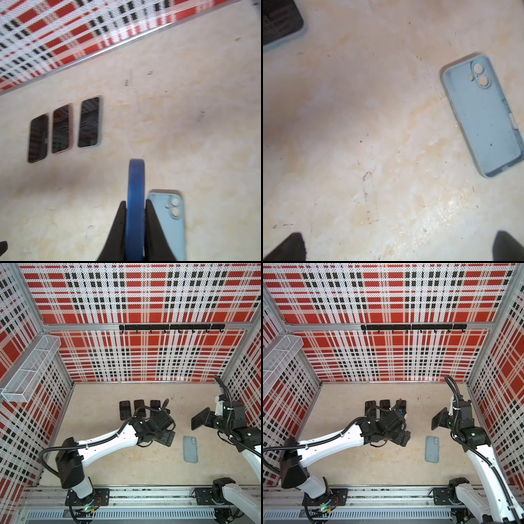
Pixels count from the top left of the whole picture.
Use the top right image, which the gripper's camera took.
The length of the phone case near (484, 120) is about 6in.
